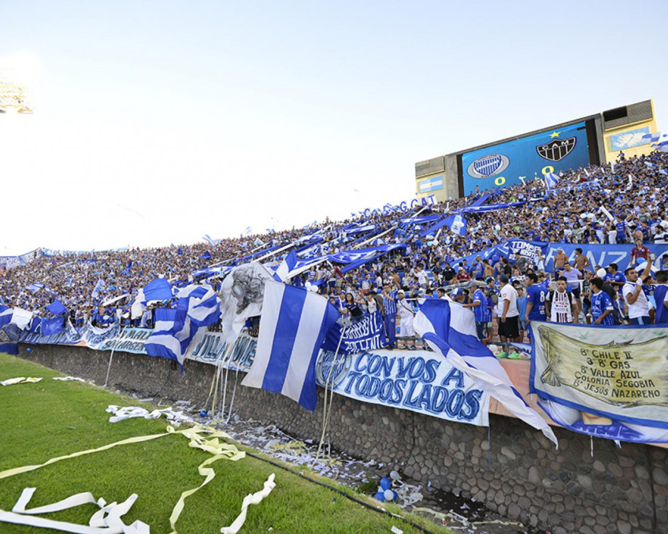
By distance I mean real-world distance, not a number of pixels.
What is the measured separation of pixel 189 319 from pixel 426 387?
35.1 feet

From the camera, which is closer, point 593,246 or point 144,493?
point 144,493

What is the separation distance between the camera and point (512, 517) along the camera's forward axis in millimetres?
6680

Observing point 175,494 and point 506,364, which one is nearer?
point 175,494

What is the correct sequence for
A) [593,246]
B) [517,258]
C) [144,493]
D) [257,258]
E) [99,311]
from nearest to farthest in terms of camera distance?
1. [144,493]
2. [593,246]
3. [517,258]
4. [99,311]
5. [257,258]

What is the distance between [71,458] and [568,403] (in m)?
7.64

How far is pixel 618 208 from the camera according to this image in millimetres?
16156

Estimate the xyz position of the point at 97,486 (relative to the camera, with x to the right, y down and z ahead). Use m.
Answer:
(-3.17, 2.94, 5.30)

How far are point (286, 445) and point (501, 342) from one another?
652 cm

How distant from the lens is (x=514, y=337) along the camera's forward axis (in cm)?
848

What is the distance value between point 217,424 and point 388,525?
32.0ft

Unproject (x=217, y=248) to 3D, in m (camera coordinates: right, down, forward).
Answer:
(-12.50, -1.98, 42.25)

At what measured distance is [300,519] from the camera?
4832mm

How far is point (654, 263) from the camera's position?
9.70 meters

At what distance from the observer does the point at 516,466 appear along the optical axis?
22.7 ft

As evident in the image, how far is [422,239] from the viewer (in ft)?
79.7

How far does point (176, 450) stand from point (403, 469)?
15.7 feet

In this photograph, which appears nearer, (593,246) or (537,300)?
(537,300)

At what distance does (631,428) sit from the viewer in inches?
206

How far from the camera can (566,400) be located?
5.89 meters

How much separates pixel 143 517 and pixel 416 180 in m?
41.8

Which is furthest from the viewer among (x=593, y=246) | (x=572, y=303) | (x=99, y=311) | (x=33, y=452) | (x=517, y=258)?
(x=99, y=311)

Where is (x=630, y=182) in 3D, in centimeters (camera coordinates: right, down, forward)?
(1445, -413, 1925)
